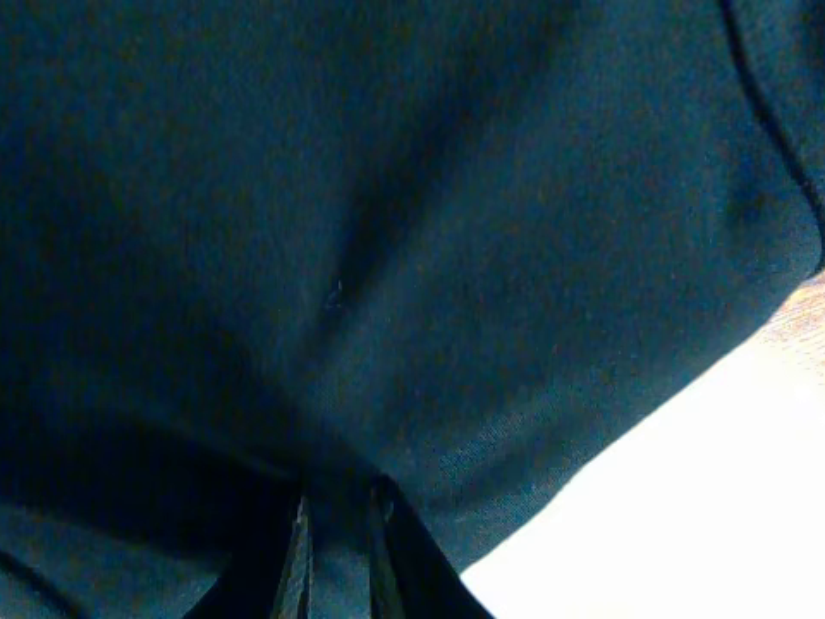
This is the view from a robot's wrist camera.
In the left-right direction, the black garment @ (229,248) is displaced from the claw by 1.7 cm to the left.
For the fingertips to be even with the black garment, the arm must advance 1.0 cm.
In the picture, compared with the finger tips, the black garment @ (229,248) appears higher.
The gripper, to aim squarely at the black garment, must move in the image up.
